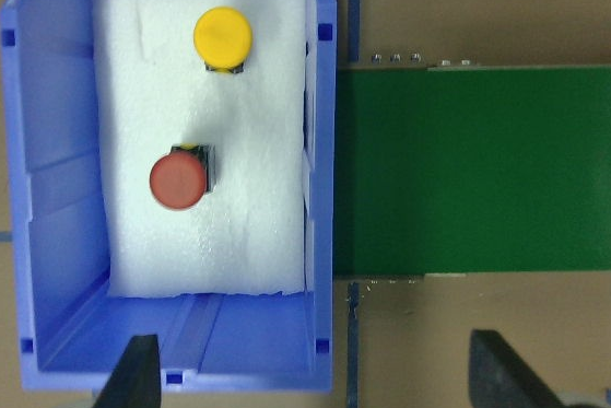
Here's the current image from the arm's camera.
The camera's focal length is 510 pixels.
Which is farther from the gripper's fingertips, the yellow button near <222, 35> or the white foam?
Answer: The white foam
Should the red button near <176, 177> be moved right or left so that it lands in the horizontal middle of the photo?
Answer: Right
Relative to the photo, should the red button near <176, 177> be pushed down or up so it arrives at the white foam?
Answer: Down
